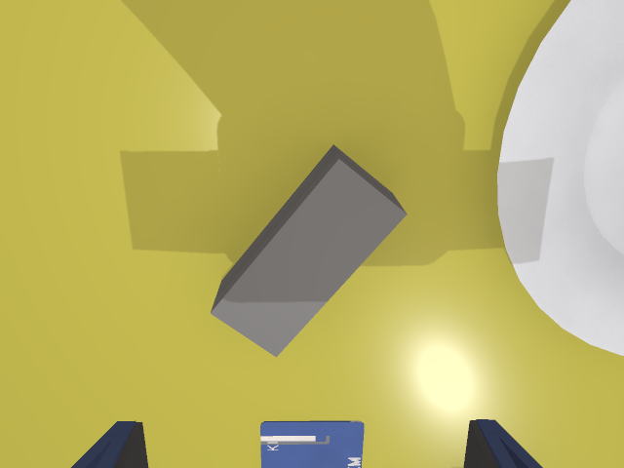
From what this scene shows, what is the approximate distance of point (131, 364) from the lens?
0.237 metres

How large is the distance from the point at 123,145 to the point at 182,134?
0.025 metres

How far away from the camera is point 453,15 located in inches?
7.37

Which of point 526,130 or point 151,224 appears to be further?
point 151,224

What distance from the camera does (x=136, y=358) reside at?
236 mm

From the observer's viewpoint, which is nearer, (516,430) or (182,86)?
(182,86)

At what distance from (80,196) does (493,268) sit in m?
0.187

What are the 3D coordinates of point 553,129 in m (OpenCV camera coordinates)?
(0.095, -0.041, 0.192)

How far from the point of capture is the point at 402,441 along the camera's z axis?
10.16 inches

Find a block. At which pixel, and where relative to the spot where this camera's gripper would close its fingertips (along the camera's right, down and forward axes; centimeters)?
(306, 252), offset (-0.1, -4.2, 7.7)

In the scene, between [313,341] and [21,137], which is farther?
[313,341]

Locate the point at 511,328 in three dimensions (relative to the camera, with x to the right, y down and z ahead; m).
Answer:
(0.097, 0.046, 0.236)

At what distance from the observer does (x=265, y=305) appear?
0.638ft

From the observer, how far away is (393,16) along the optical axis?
0.187m

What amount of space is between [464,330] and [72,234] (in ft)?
0.611

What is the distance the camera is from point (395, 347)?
0.238 meters

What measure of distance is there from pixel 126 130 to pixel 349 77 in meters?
0.093

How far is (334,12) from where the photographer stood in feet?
0.610
